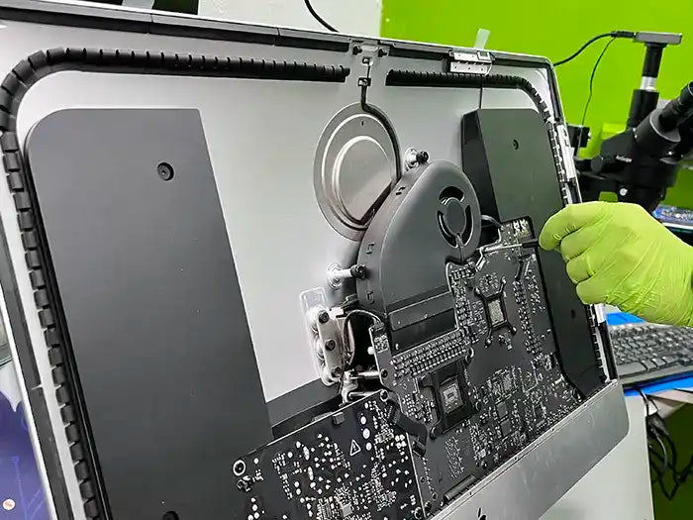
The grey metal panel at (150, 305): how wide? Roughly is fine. About 13cm
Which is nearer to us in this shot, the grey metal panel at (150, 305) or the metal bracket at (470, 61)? The grey metal panel
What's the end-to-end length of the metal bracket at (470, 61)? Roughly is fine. About 5cm
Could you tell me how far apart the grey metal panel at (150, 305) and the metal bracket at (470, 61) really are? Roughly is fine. About 50cm
